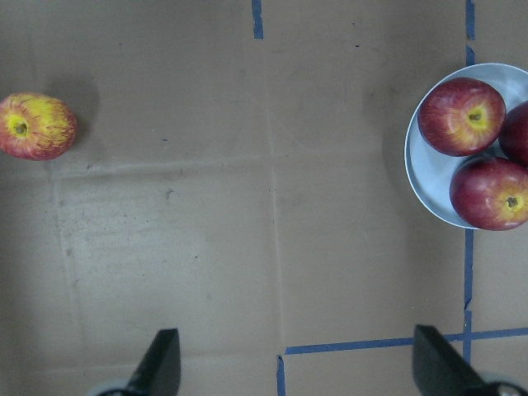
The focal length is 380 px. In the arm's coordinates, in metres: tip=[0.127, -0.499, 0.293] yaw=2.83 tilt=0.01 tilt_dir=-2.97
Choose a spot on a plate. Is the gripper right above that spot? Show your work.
Plate: pixel (430, 168)
Going straight down, the gripper lands at: (274, 225)
Error right in the picture ~ 0.181 m
Error up in the picture ~ 0.065 m
Picture right, in the arm's axes = (cos(yaw), sin(yaw)) = (cos(2.83), sin(2.83)) = (-0.952, 0.307)
Picture up, in the arm's axes = (-sin(yaw), cos(yaw)) = (-0.307, -0.952)
Move = error right * picture right + error up * picture up = 0.181 * (-0.952, 0.307) + 0.065 * (-0.307, -0.952) = (-0.192, -0.006) m
New position = tip + move = (0.127, -0.499) + (-0.192, -0.006) = (-0.065, -0.505) m
Length of the move = sqrt((-0.192)**2 + (-0.006)**2) = 0.192 m
Lined up (within 0.02 m)? 0.192 >= 0.02, so no
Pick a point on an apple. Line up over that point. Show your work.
Apple: pixel (37, 123)
Going straight down, the gripper lands at: (274, 225)
Error right in the picture ~ -0.230 m
Error up in the picture ~ 0.116 m
Picture right, in the arm's axes = (cos(yaw), sin(yaw)) = (cos(2.83), sin(2.83)) = (-0.952, 0.307)
Picture up, in the arm's axes = (-sin(yaw), cos(yaw)) = (-0.307, -0.952)
Move = error right * picture right + error up * picture up = -0.230 * (-0.952, 0.307) + 0.116 * (-0.307, -0.952) = (0.183, -0.181) m
New position = tip + move = (0.127, -0.499) + (0.183, -0.181) = (0.310, -0.680) m
Length of the move = sqrt(0.183**2 + (-0.181)**2) = 0.257 m
Lined up already (within 0.02 m)? 0.257 >= 0.02, so no
